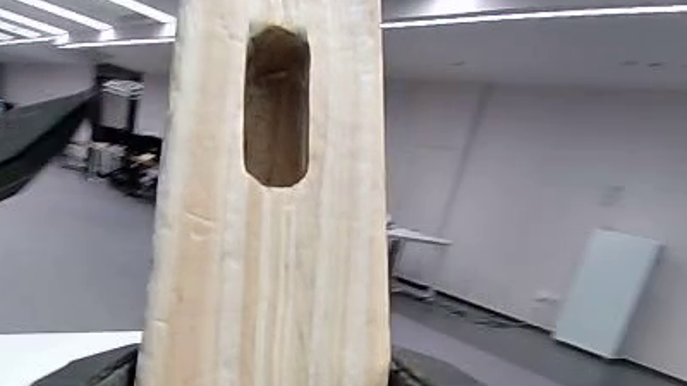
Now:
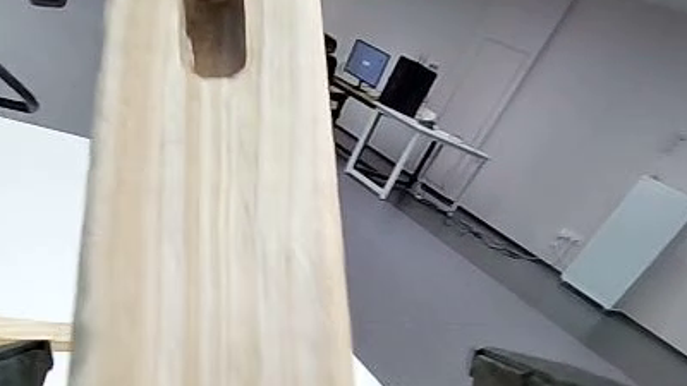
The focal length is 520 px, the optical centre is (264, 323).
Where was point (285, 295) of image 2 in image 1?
moved
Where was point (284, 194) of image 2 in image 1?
moved
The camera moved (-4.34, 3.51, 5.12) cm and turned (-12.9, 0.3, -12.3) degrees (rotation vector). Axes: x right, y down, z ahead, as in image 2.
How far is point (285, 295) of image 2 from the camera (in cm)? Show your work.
Match in image 1: it moved, so can't triangulate
Depth: about 6.8 cm
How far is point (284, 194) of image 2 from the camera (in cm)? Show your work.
Match in image 1: it moved, so can't triangulate
Depth: about 7.2 cm
